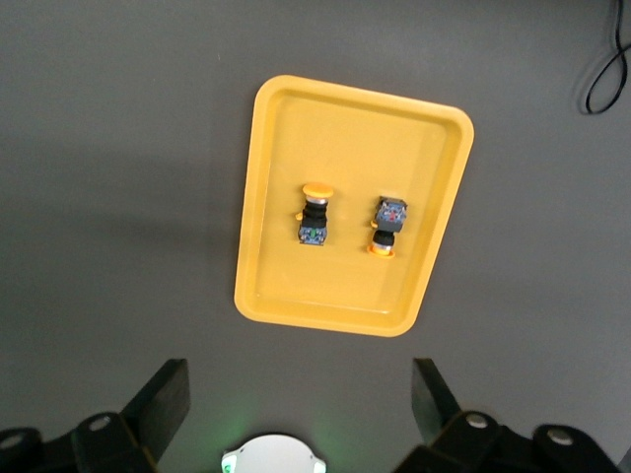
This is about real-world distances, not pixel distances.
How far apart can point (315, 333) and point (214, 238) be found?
0.704ft

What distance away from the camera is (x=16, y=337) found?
22.90 inches

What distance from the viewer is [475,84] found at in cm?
46.4

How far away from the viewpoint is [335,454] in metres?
0.705

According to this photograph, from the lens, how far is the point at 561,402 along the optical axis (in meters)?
0.675

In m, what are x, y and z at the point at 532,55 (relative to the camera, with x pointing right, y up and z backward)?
(0.258, 0.220, -0.455)

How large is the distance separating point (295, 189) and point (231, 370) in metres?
0.322

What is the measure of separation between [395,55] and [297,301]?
35.6 cm

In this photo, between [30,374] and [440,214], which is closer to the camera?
[440,214]

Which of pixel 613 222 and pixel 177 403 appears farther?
pixel 613 222

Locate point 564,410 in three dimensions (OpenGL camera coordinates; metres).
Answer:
(0.445, -0.312, -0.683)

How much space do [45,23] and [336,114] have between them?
344mm

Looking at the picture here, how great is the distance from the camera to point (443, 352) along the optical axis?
2.042 feet

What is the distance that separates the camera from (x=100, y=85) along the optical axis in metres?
0.452

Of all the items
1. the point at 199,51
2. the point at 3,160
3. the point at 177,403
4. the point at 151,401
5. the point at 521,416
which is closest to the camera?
the point at 151,401

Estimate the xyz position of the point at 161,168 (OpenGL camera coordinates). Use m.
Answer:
(-0.203, 0.091, -0.492)

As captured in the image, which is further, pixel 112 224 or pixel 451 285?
pixel 451 285

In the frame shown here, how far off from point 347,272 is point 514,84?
1.066ft

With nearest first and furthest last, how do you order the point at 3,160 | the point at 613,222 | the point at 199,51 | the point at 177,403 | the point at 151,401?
the point at 151,401, the point at 177,403, the point at 199,51, the point at 3,160, the point at 613,222

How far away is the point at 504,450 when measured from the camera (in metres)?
0.097

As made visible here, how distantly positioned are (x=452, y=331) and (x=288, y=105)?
42.3cm

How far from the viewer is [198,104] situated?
1.523ft

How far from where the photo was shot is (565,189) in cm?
52.1
